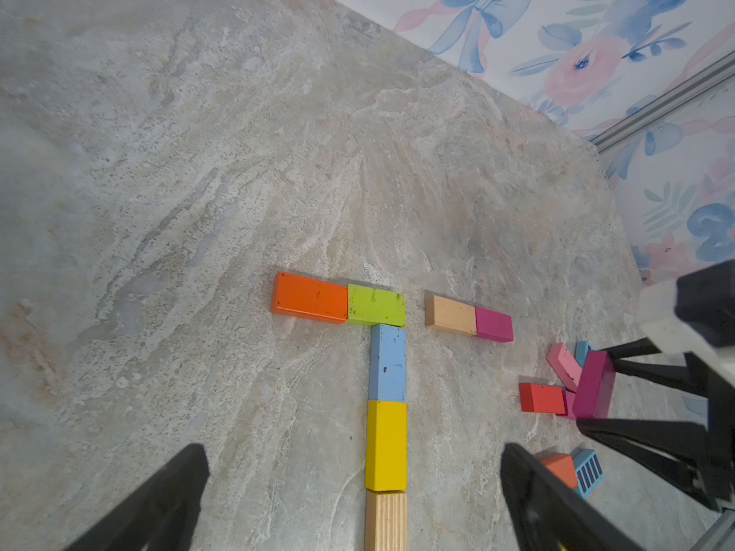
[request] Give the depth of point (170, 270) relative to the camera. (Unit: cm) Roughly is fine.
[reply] 21 centimetres
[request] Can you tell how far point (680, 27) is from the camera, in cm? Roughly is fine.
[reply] 55 centimetres
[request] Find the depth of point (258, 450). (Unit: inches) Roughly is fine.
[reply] 8 inches
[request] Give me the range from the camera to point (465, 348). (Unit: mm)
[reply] 336 millimetres
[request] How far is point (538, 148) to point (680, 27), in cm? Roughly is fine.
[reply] 28 centimetres
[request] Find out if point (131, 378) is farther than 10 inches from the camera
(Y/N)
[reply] N
